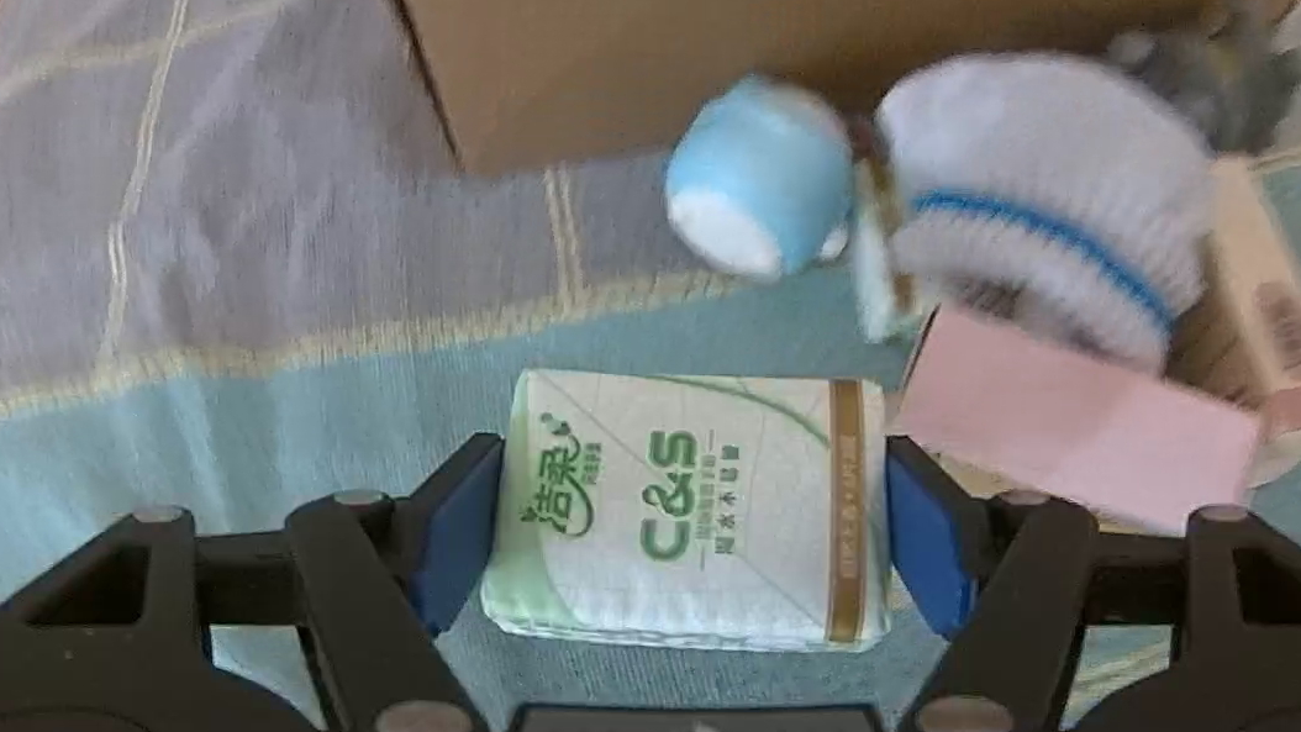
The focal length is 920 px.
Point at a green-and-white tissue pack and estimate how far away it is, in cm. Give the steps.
Location: (690, 506)
Endpoints: (498, 505), (883, 518)
Size in pixels = √((883 − 498)² + (518 − 505)²) = 385 px
True size ≈ 5.6 cm
Depth = focal length × true size / size in pixels = 920 × 5.6 / 385 = 13.4 cm
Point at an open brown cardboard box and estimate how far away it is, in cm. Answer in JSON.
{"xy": [830, 0], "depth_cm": 22.3}
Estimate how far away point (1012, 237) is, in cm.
17.8
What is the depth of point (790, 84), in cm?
24.8
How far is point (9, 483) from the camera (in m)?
0.202
